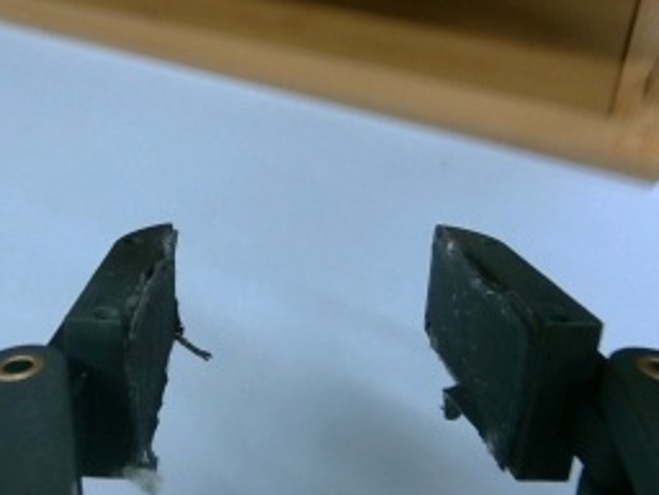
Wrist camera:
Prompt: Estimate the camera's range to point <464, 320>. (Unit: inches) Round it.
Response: Approx. 3 inches.

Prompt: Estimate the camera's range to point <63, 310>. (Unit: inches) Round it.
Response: Approx. 7 inches.

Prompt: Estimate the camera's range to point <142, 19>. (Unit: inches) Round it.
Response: Approx. 11 inches.

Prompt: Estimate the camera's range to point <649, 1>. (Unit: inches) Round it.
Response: Approx. 11 inches.

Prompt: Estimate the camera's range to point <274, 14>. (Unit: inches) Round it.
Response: Approx. 11 inches.

